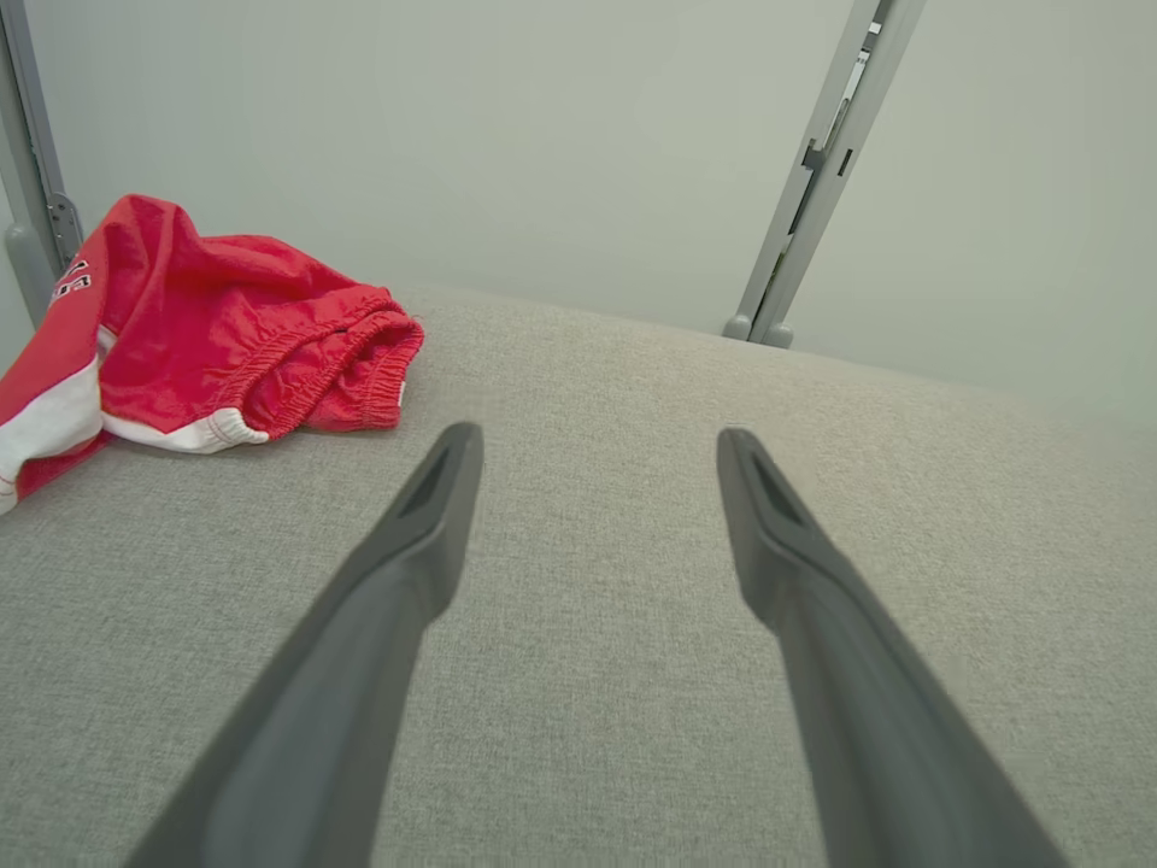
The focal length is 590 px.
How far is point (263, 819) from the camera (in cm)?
5.0
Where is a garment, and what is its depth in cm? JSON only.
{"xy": [209, 345], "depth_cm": 31.5}
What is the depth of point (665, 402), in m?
0.404
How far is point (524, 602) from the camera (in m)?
0.260
